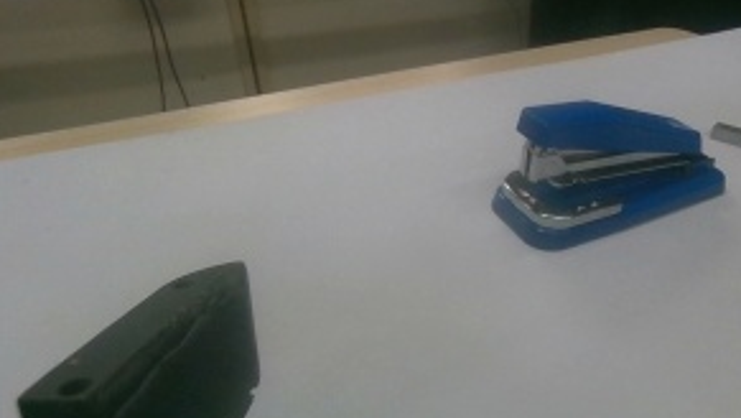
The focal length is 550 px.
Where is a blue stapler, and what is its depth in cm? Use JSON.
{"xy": [614, 164], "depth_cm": 29.2}
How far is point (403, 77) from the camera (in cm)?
53.6
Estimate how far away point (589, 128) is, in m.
0.266
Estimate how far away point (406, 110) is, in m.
0.411
